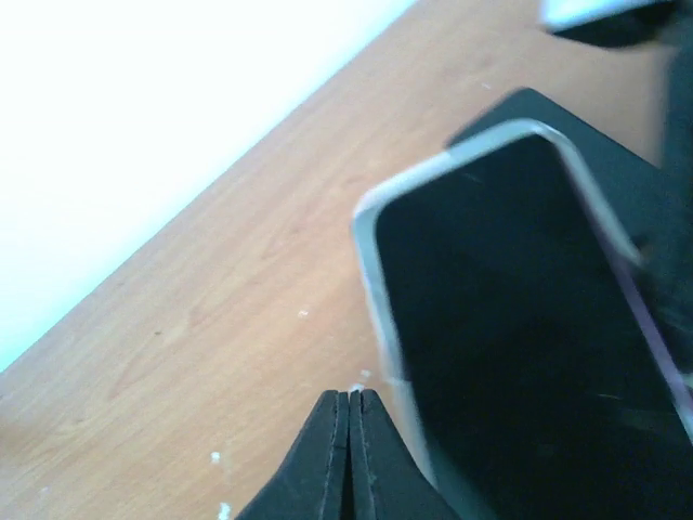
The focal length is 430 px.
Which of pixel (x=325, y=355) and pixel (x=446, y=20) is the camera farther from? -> pixel (x=446, y=20)
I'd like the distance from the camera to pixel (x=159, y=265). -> 48.8 cm
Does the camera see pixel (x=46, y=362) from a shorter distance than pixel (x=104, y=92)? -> no
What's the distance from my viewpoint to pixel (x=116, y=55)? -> 42.1 cm
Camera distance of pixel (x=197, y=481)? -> 28.4 cm
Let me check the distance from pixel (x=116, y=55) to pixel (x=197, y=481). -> 40.2 cm
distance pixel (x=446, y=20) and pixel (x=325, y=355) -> 35.8 cm
